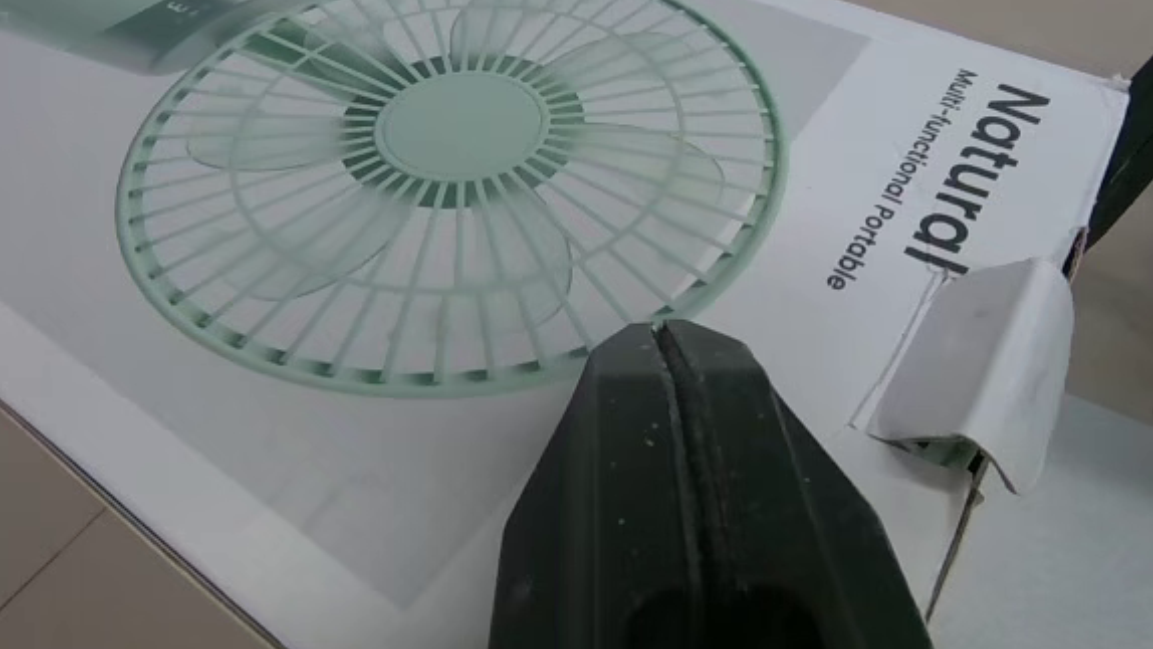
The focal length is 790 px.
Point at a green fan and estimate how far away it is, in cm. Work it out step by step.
Location: (428, 181)
Endpoints: (119, 203), (783, 159)
Apparent size = sqrt((783 - 119)^2 + (203 - 159)^2) = 665 px
True size: about 11.0 cm
Depth = focal length * true size / apparent size = 790 * 11.0 / 665 = 13.1 cm
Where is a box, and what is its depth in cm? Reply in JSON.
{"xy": [312, 246], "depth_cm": 12.1}
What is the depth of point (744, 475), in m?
0.066
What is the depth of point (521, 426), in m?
0.102
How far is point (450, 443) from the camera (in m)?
0.101
